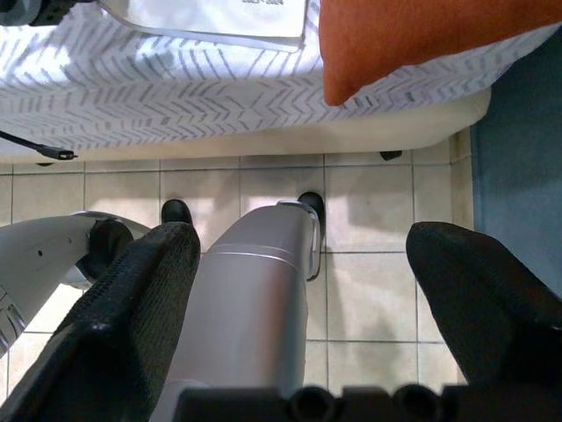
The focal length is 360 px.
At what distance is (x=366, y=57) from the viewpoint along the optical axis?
248 millimetres

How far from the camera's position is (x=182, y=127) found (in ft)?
1.551

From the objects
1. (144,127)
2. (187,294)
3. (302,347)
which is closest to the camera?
(187,294)

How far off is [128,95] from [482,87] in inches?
15.52

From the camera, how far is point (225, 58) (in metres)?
0.330

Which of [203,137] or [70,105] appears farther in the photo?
[203,137]

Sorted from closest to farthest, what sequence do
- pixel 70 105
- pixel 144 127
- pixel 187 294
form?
1. pixel 187 294
2. pixel 70 105
3. pixel 144 127

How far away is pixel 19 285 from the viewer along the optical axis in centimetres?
30.2

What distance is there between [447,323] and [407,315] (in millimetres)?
694

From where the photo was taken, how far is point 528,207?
497 mm

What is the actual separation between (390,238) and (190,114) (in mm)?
473

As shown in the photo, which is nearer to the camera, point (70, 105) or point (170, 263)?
point (170, 263)

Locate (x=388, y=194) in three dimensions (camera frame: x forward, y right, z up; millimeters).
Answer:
(724, 218, 26)

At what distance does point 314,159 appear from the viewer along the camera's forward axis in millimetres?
736

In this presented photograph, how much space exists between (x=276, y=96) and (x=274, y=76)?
4.2 cm

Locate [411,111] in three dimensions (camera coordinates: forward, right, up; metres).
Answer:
(0.453, 0.166, 0.123)

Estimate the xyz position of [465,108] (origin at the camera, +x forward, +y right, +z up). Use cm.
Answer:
(46.6, 24.3, 13.0)

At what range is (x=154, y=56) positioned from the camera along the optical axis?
1.096ft

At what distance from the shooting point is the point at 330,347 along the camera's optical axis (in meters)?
0.732

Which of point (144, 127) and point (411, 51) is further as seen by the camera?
point (144, 127)

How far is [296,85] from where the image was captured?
364 mm

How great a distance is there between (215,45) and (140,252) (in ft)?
0.972

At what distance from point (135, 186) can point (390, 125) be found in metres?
0.543
